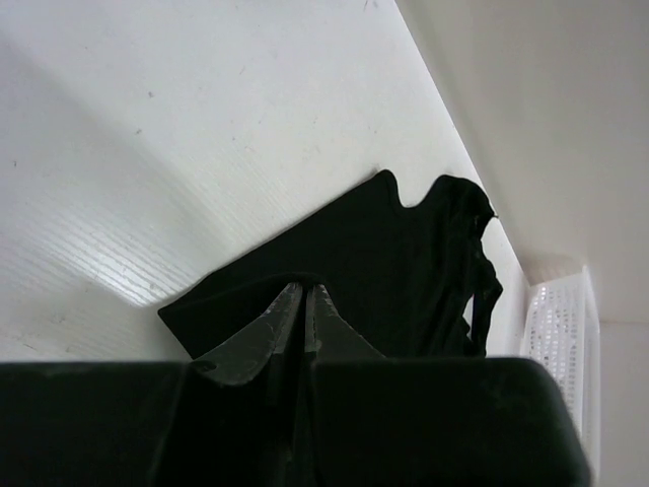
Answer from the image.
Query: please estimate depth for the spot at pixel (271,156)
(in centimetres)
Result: 29.4
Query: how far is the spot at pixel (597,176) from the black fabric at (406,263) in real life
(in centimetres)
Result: 39.7
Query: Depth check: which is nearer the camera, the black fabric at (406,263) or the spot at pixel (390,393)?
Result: spot at pixel (390,393)
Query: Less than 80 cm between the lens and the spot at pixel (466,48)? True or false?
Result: true
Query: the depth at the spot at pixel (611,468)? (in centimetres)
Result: 73.5
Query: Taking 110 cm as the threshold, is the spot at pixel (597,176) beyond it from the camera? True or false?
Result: false
